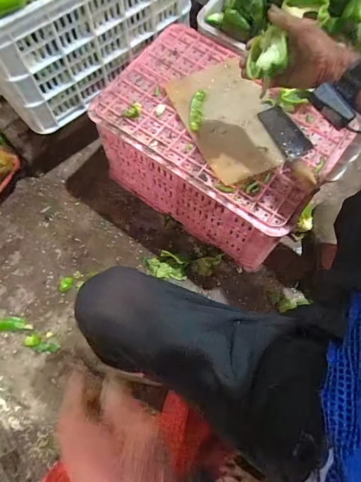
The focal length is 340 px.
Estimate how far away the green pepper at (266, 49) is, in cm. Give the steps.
Opposite edges: (269, 24), (269, 78)
Actual span ≈ 8.3 cm
Span in pixels = 78 - 24 = 54 px
Depth = focal length * actual span / span in pixels = 340 * 8.3 / 54 = 52.3 cm
